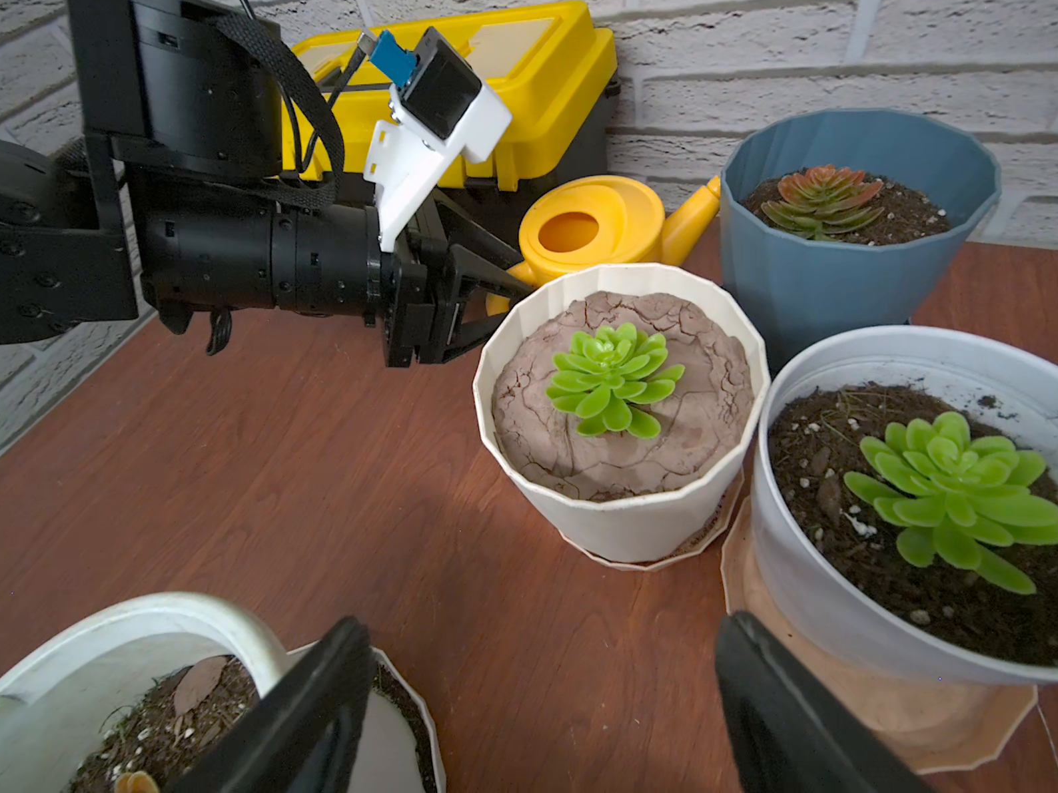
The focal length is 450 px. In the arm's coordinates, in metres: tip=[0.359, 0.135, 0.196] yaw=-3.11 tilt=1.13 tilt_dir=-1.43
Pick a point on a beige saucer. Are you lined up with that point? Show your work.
Beige saucer: pixel (949, 728)
Going straight down, the gripper lands at: (625, 712)
Error right in the image: about 0.149 m
Error up in the image: about -0.007 m
Image right, in the arm's axes = (cos(yaw), sin(yaw)) = (cos(-3.11), sin(-3.11)) = (-1.000, -0.032)
Image up, in the arm's axes = (-sin(yaw), cos(yaw)) = (0.032, -1.000)
Move = error right * image right + error up * image up = 0.149 * (-1.000, -0.032) + (-0.007) * (0.032, -1.000) = (-0.149, 0.002) m
Target = tip + move = (0.359, 0.135) + (-0.149, 0.002) = (0.210, 0.137) m
Distance to move = sqrt((-0.149)^2 + 0.002^2) = 0.149 m
Lined up (within 0.02 m)? 0.149 >= 0.02, so no
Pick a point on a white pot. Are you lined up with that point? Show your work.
White pot: pixel (629, 530)
Going straight down, the gripper lands at: (625, 712)
Error right in the image: about 0.015 m
Error up in the image: about 0.059 m
Image right, in the arm's axes = (cos(yaw), sin(yaw)) = (cos(-3.11), sin(-3.11)) = (-1.000, -0.032)
Image up, in the arm's axes = (-sin(yaw), cos(yaw)) = (0.032, -1.000)
Move = error right * image right + error up * image up = 0.015 * (-1.000, -0.032) + 0.059 * (0.032, -1.000) = (-0.013, -0.059) m
Target = tip + move = (0.359, 0.135) + (-0.013, -0.059) = (0.346, 0.076) m
Distance to move = sqrt((-0.013)^2 + (-0.059)^2) = 0.060 m
Lined up (within 0.02 m)? 0.060 >= 0.02, so no
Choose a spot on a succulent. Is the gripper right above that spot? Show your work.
Succulent: pixel (606, 378)
Going straight down, the gripper lands at: (625, 712)
Error right in the image: about 0.013 m (as if seen from straight overhead; perspective puts the point's pixel left of the landing spot)
Error up in the image: about 0.116 m
Image right, in the arm's axes = (cos(yaw), sin(yaw)) = (cos(-3.11), sin(-3.11)) = (-1.000, -0.032)
Image up, in the arm's axes = (-sin(yaw), cos(yaw)) = (0.032, -1.000)
Move = error right * image right + error up * image up = 0.013 * (-1.000, -0.032) + 0.116 * (0.032, -1.000) = (-0.009, -0.116) m
Target = tip + move = (0.359, 0.135) + (-0.009, -0.116) = (0.350, 0.019) m
Distance to move = sqrt((-0.009)^2 + (-0.116)^2) = 0.116 m
Lined up (within 0.02 m)? 0.116 >= 0.02, so no
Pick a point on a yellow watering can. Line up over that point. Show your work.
Yellow watering can: pixel (597, 220)
Going straight down, the gripper lands at: (625, 712)
Error right in the image: about 0.016 m (as if seen from straight overhead; perspective puts the point's pixel left of the landing spot)
Error up in the image: about 0.238 m
Image right, in the arm's axes = (cos(yaw), sin(yaw)) = (cos(-3.11), sin(-3.11)) = (-1.000, -0.032)
Image up, in the arm's axes = (-sin(yaw), cos(yaw)) = (0.032, -1.000)
Move = error right * image right + error up * image up = 0.016 * (-1.000, -0.032) + 0.238 * (0.032, -1.000) = (-0.008, -0.239) m
Target = tip + move = (0.359, 0.135) + (-0.008, -0.239) = (0.351, -0.104) m
Distance to move = sqrt((-0.008)^2 + (-0.239)^2) = 0.239 m
Already lined up (within 0.02 m)? 0.239 >= 0.02, so no
